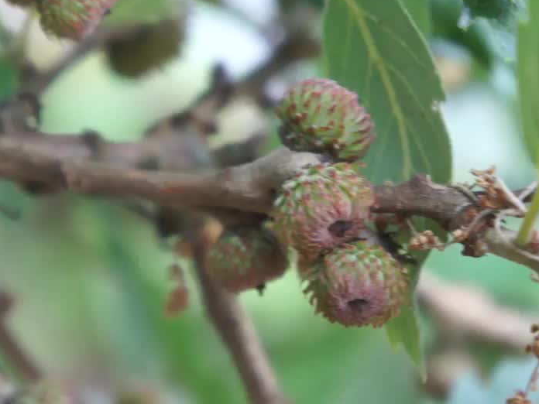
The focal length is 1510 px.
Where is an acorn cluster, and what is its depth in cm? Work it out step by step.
Position in the image: (321, 217)
Endpoints: (316, 78), (330, 320)
Size in pixels = sqrt((330 - 316)^2 + (320 - 78)^2) = 242 px
Real size: about 2.3 cm
Depth = focal length * real size / size in pixels = 1510 * 2.3 / 242 = 14.4 cm
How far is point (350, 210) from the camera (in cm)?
14.0
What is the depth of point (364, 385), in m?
0.264
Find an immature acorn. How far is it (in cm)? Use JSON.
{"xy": [358, 285], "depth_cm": 13.9}
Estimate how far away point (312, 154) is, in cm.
14.6
